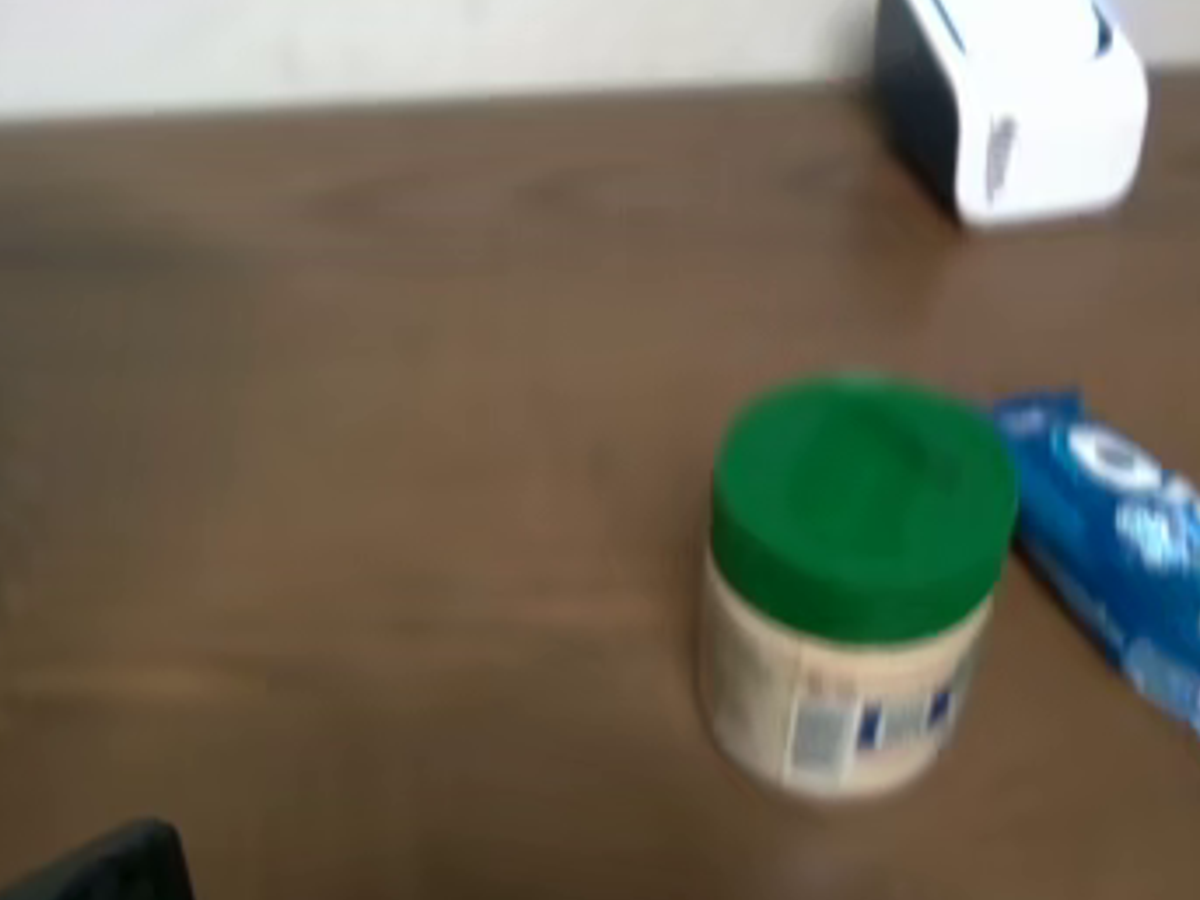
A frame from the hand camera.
The barcode at pixel (827, 716) needs to end up where the green-lidded jar at pixel (865, 471) is; how far left/right, up/down and forward/back should it go by the camera's axes?
8 millimetres to the right, 55 millimetres up and 7 millimetres back

Does the green-lidded jar measure less than 30 millimetres in width?
No

